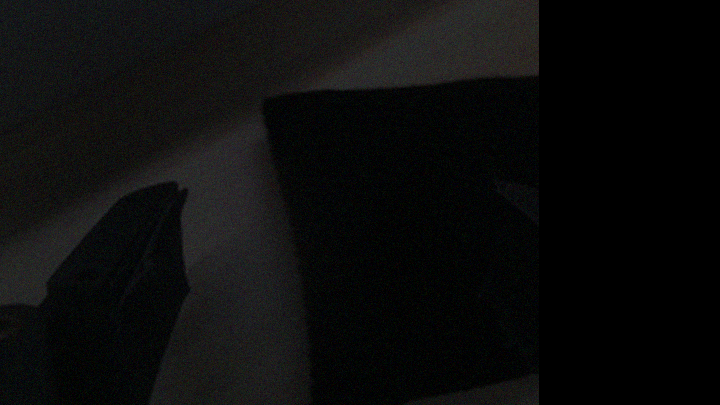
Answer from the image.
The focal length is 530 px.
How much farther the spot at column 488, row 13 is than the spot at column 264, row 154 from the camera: 21 millimetres.
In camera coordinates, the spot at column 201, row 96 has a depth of 142 millimetres.
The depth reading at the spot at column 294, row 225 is 124 millimetres.
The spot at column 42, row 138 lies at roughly 136 millimetres from the camera.
